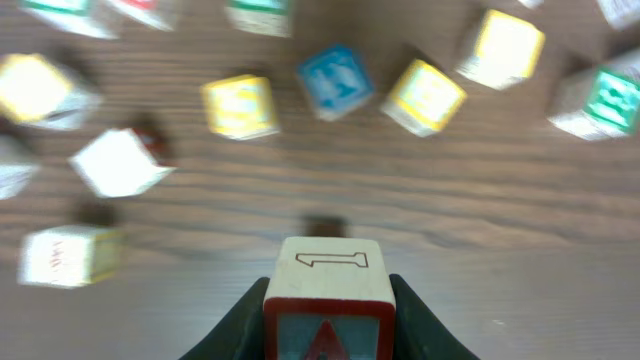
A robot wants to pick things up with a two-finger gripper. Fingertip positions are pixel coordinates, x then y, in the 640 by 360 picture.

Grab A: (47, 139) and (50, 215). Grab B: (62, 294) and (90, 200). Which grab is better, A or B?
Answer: B

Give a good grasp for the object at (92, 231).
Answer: [[85, 214], [89, 287]]

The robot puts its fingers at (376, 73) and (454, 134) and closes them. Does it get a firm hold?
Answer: Yes

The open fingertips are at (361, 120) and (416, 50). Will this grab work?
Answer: No

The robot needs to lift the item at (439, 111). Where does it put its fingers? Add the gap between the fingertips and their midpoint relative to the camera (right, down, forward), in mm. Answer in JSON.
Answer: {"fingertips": [[381, 78], [447, 129]], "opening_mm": 54, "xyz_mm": [60, -50, 212]}

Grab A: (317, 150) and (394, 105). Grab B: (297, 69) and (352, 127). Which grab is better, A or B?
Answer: B

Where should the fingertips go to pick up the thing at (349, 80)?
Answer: [[295, 109], [371, 70]]

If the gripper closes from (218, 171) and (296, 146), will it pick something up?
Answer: No

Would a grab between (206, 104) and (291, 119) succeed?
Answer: Yes

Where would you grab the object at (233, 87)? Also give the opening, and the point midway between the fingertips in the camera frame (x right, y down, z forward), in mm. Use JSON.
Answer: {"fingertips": [[208, 122], [288, 106]], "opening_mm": 53, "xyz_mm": [-47, -43, 209]}

